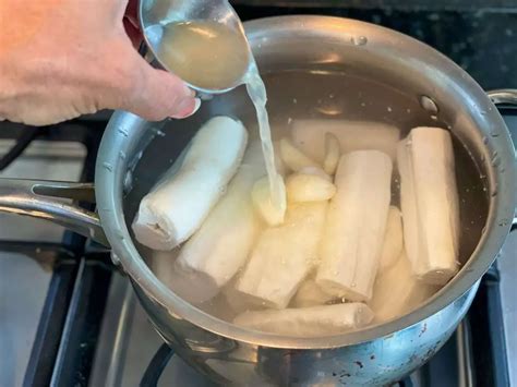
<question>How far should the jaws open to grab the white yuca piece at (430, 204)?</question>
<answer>30mm</answer>
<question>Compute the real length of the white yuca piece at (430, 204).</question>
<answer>85mm</answer>
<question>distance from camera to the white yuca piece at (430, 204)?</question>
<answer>684mm</answer>
